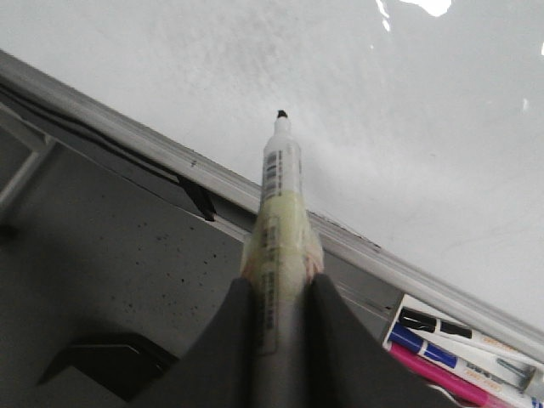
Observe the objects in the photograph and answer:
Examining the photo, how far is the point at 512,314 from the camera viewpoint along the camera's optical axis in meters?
0.243

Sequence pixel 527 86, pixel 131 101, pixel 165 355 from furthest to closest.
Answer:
pixel 165 355, pixel 131 101, pixel 527 86

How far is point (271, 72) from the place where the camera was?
232 millimetres

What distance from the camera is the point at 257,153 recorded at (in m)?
0.260

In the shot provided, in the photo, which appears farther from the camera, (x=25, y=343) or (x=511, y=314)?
(x=25, y=343)

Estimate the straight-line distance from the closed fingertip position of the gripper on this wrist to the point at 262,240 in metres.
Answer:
0.020

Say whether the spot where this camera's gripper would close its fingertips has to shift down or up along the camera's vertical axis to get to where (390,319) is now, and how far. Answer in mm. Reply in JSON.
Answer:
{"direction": "down", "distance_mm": 85}

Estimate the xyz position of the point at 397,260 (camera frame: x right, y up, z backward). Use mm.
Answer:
(75, -40, -255)

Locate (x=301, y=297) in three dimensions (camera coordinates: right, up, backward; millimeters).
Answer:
(7, -26, -106)

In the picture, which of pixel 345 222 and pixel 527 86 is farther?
pixel 345 222

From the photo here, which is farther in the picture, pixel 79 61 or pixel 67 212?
pixel 67 212

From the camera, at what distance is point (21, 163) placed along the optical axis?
1.146 meters

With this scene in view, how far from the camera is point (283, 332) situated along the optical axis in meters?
0.096

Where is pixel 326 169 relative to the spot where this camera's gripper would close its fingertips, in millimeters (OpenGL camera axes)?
(30, 47, -129)

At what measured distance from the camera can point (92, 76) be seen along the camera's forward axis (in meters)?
0.283

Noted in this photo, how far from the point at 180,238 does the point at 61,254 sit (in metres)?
0.317

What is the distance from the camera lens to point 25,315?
1073mm

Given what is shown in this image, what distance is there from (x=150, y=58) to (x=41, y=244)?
1056mm

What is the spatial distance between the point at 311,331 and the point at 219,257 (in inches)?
40.54

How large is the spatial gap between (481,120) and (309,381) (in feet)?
0.532

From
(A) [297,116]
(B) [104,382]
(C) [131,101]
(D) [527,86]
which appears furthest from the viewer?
(B) [104,382]

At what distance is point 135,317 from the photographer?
3.485 feet

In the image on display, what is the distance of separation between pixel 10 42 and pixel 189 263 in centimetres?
85.7

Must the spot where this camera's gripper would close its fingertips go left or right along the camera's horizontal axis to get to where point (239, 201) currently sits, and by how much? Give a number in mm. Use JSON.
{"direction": "left", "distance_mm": 25}

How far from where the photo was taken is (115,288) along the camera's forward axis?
3.569 ft

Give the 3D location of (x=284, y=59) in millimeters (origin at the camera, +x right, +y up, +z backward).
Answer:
(5, 73, -225)

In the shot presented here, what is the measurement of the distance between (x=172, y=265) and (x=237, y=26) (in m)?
0.953
